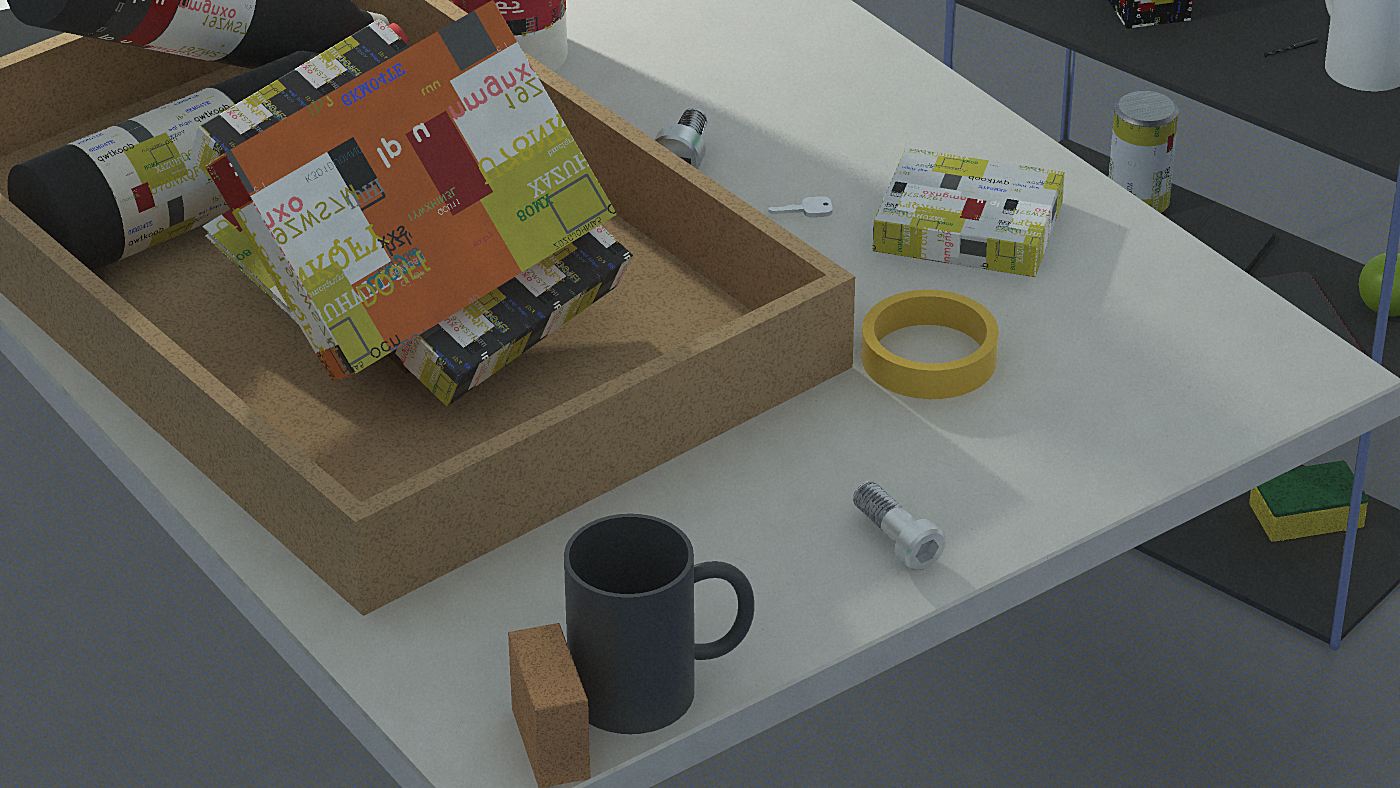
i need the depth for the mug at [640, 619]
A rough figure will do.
2.0 m.

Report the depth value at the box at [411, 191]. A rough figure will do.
2.2 m.

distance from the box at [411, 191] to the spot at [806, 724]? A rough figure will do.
1.3 m.

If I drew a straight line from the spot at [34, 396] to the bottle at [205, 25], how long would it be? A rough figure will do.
1.5 m.

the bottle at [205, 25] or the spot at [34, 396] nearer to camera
The bottle at [205, 25].

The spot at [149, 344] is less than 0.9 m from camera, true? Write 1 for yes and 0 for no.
0

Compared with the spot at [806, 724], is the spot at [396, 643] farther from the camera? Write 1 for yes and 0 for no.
0

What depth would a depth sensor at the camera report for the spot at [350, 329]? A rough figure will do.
2.2 m.

